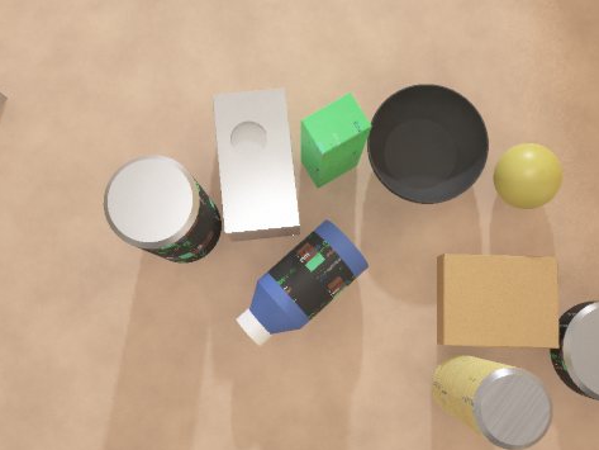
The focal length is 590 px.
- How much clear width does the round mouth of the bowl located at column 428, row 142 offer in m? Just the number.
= 0.101
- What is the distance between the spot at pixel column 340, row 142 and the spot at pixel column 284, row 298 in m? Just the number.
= 0.131
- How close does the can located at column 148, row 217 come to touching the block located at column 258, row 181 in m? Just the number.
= 0.007
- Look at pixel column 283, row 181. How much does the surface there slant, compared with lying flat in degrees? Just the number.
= 0
